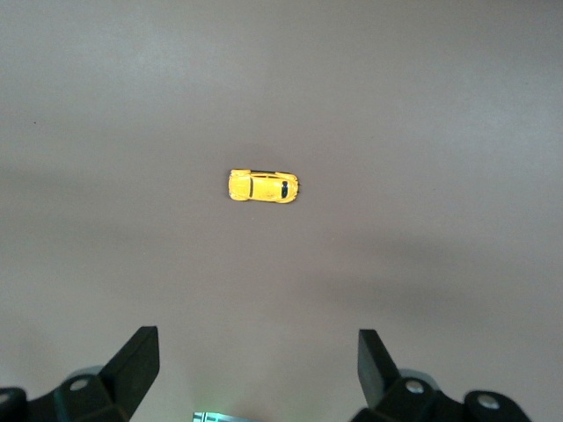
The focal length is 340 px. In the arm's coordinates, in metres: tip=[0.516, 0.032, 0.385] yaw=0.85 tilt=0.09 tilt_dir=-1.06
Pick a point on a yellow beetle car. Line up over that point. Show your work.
Yellow beetle car: at (270, 186)
Going straight down, the gripper lands at: (281, 203)
Error right in the picture ~ -0.015 m
Error up in the picture ~ 0.029 m
Picture right, in the arm's axes = (cos(yaw), sin(yaw)) = (cos(0.85), sin(0.85)) = (0.660, 0.751)
Picture up, in the arm's axes = (-sin(yaw), cos(yaw)) = (-0.751, 0.660)
Move = error right * picture right + error up * picture up = -0.015 * (0.660, 0.751) + 0.029 * (-0.751, 0.660) = (-0.032, 0.008) m
Goal = tip + move = (0.516, 0.032) + (-0.032, 0.008) = (0.484, 0.040) m
Length of the move = sqrt((-0.032)**2 + 0.008**2) = 0.033 m
Lined up already (within 0.02 m)? 0.033 >= 0.02, so no
